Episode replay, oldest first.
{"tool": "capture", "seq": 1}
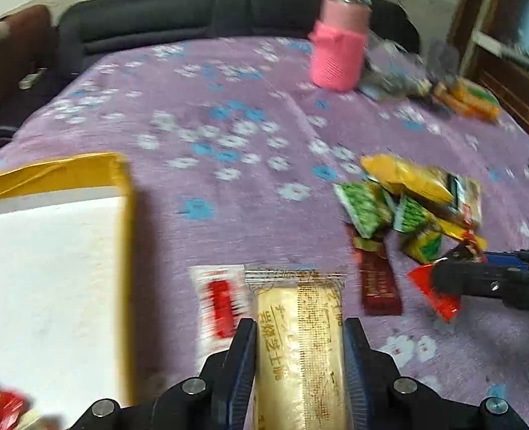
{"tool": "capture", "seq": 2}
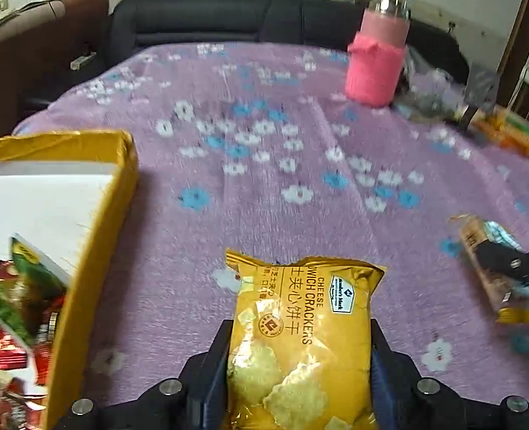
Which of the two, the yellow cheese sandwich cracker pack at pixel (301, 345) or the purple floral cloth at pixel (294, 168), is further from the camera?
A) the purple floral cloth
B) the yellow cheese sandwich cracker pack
A) the purple floral cloth

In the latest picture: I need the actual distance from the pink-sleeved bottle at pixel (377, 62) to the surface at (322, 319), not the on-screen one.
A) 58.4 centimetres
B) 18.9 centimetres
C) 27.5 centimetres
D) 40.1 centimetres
D) 40.1 centimetres

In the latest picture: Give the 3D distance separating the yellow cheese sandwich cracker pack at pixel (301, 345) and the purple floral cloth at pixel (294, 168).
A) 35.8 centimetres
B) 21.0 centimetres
B) 21.0 centimetres

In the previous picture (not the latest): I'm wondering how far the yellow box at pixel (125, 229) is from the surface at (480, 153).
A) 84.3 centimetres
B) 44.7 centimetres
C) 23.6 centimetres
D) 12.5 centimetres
B) 44.7 centimetres

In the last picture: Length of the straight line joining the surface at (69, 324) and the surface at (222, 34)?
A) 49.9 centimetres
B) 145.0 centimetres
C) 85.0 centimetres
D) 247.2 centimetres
B) 145.0 centimetres

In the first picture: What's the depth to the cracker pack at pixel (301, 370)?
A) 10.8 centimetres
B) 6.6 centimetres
A) 10.8 centimetres

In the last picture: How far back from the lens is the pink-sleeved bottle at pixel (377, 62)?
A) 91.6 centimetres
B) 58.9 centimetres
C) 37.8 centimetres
C) 37.8 centimetres

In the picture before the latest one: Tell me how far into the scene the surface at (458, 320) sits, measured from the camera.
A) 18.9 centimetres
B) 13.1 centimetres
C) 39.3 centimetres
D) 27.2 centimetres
A) 18.9 centimetres

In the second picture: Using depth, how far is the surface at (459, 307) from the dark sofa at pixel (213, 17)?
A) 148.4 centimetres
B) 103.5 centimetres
A) 148.4 centimetres

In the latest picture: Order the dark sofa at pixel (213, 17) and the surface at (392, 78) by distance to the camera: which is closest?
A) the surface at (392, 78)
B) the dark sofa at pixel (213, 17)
A) the surface at (392, 78)

